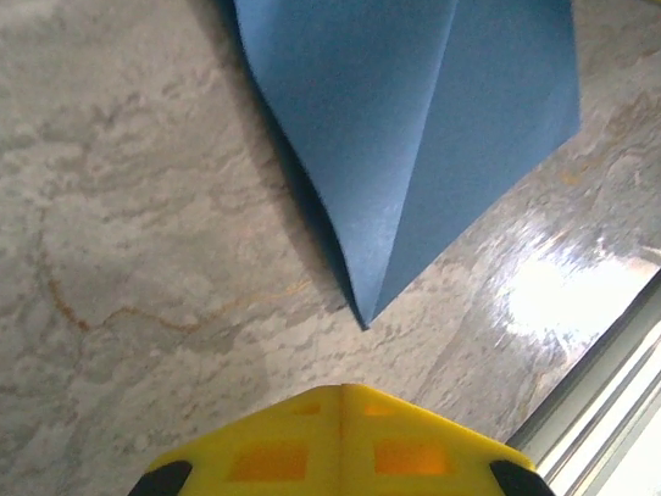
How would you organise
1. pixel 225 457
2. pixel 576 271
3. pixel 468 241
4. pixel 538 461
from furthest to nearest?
1. pixel 538 461
2. pixel 576 271
3. pixel 468 241
4. pixel 225 457

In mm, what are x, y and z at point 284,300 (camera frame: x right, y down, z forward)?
(-9, 10, 96)

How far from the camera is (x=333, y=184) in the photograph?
92 millimetres

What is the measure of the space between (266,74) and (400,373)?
82 millimetres

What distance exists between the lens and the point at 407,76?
0.304 feet

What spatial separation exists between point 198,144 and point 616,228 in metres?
0.161

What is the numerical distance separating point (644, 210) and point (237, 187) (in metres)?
0.173

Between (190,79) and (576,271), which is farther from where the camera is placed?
(576,271)

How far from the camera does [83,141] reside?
6.7cm

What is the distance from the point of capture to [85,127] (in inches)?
2.64

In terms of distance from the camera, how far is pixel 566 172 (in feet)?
0.474

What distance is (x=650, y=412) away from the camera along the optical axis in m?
0.263

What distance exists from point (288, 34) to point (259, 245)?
37mm

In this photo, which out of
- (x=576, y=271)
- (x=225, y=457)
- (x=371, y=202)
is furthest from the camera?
(x=576, y=271)

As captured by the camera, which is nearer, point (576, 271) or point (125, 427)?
point (125, 427)

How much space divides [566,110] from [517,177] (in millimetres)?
26

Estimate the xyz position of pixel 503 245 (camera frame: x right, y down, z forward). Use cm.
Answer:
(4.9, -0.1, 13.6)

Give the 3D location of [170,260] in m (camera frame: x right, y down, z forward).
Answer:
(-0.027, 0.002, 0.080)

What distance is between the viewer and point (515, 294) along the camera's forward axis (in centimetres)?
14.6

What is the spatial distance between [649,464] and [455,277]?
0.258 metres

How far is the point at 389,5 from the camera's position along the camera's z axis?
87mm

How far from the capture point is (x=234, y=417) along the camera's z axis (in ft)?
0.320
